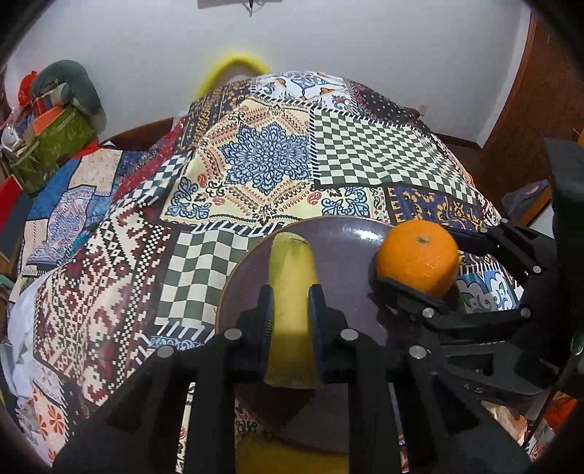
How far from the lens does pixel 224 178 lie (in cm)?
26.1

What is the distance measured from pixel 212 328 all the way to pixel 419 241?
0.16 m

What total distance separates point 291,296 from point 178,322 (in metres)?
0.09

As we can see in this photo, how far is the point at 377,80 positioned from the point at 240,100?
120.7 cm

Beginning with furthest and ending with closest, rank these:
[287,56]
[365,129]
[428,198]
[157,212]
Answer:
[287,56]
[365,129]
[428,198]
[157,212]

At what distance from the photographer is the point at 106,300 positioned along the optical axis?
0.13m

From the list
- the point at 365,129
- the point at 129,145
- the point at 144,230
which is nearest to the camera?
the point at 144,230

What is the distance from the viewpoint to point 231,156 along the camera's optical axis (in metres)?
0.28

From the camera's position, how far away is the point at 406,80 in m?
1.06

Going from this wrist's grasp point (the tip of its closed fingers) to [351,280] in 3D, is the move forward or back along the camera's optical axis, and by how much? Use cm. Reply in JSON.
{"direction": "forward", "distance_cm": 4.3}

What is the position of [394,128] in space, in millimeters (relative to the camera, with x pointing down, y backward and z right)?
(-199, -356, 191)

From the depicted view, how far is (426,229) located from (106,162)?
2.747 feet

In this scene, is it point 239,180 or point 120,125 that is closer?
point 239,180

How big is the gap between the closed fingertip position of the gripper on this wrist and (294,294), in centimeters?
0.9

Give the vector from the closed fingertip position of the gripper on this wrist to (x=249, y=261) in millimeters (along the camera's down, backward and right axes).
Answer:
(-14, -46, -34)

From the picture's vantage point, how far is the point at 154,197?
0.20m

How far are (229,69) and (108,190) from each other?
88.8 cm

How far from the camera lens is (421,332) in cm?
9.9

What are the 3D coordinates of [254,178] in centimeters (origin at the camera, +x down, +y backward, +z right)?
(-6.8, -26.2, -4.5)

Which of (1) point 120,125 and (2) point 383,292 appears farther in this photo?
(1) point 120,125

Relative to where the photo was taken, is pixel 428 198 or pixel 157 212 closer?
pixel 157 212

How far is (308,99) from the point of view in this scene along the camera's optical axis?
345 mm

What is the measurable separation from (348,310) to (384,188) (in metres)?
0.15

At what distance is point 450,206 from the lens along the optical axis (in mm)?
244

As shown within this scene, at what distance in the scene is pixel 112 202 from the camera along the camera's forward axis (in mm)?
325

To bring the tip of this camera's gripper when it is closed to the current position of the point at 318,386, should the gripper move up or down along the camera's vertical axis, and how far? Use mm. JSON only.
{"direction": "down", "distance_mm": 49}

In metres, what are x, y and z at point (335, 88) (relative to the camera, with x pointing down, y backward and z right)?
(-0.299, -0.381, 0.088)
